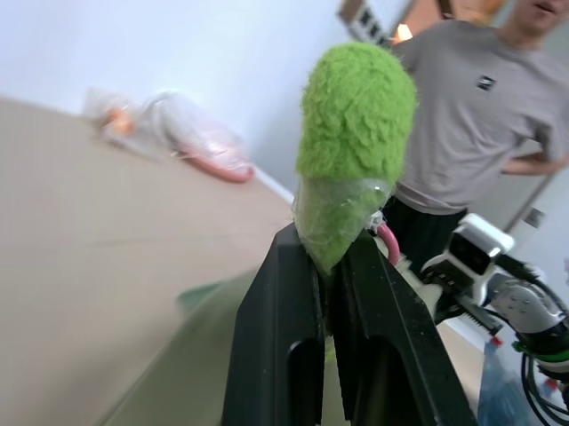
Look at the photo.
farther object (the spot at (469, 113) | the spot at (463, 260)) ... spot at (469, 113)
the green plush keychain at (356, 116) camera depth (centimetres) ... 6.1
true distance the spot at (463, 260) to the green plush keychain at (356, 116) (centimetres) ... 31.4
the spot at (429, 130) depth estimate (centimetres) ... 107.3
farthest of the spot at (541, 37) and the spot at (257, 291) ... spot at (541, 37)
